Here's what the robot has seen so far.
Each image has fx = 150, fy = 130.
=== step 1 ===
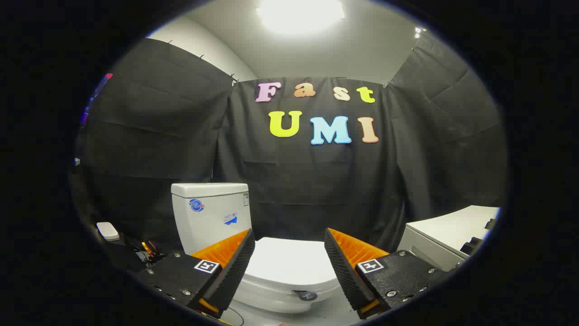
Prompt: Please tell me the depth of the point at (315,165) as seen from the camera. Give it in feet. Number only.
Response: 4.2

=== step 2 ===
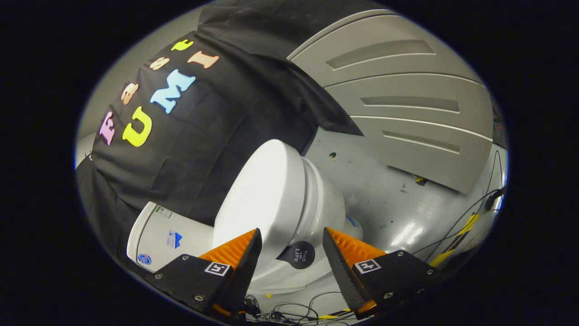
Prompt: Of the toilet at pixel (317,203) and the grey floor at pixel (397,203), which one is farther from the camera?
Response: grey floor

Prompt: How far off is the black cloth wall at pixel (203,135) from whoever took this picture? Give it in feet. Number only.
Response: 2.9

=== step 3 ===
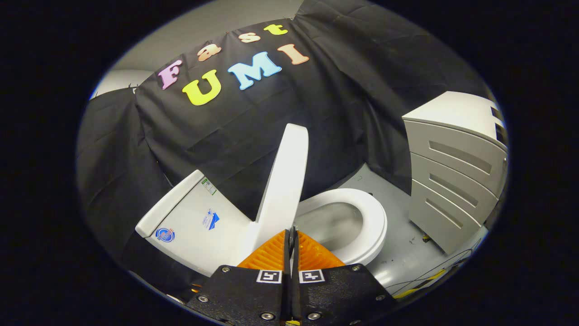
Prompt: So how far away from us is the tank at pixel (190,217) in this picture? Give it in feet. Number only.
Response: 1.0

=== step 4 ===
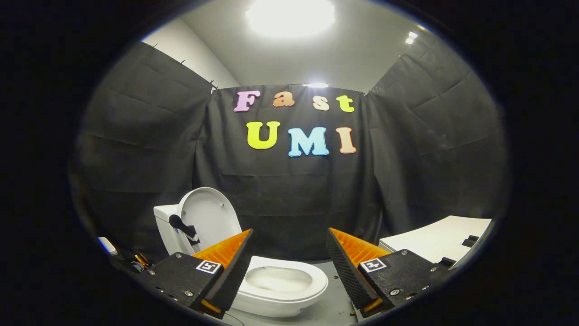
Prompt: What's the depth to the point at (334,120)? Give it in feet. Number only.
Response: 4.9

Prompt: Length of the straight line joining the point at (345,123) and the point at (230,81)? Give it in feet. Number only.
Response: 8.5

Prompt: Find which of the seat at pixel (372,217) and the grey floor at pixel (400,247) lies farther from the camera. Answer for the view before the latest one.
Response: grey floor

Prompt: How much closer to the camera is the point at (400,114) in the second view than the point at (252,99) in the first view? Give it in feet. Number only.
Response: 4.2

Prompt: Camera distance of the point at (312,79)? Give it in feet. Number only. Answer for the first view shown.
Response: 5.2

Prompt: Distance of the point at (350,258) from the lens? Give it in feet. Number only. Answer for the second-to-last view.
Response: 0.8

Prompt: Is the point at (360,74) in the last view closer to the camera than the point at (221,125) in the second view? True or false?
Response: false

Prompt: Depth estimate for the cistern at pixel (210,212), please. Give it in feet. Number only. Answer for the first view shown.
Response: 1.4

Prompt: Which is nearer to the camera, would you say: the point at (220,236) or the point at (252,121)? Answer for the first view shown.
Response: point at (220,236)

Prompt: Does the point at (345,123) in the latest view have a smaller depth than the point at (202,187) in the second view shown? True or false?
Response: false

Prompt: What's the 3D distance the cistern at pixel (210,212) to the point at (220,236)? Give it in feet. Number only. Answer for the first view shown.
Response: 0.4

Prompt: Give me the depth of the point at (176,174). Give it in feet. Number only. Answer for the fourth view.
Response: 3.1

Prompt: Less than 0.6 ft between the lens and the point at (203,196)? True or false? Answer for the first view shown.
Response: false

